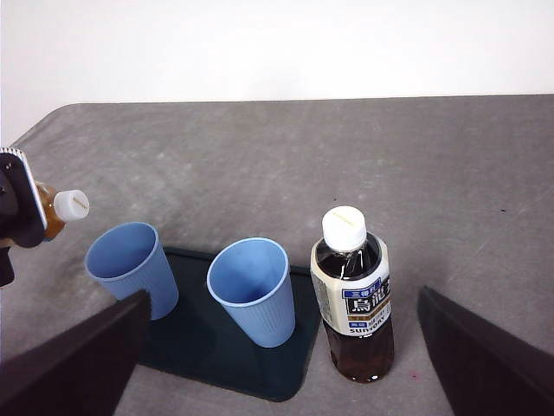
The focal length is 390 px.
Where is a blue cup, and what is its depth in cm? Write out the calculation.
Pixel: (248, 276)
Endpoints: (226, 248), (294, 325)
Apparent span = sqrt((294 - 226)^2 + (325 - 248)^2) = 103 px
Physical span: about 11.5 cm
Distance = focal length * physical span / apparent span = 390 * 11.5 / 103 = 43.5 cm
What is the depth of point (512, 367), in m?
0.078
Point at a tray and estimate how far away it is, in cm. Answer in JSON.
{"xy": [196, 342], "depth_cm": 45.5}
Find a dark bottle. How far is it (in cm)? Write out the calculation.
Pixel: (349, 263)
Endpoints: (317, 297), (388, 292)
Apparent span = sqrt((388 - 317)^2 + (297 - 292)^2) = 71 px
Physical span: about 5.6 cm
Distance = focal length * physical span / apparent span = 390 * 5.6 / 71 = 30.8 cm
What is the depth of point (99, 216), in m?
0.659
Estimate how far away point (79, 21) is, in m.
0.823
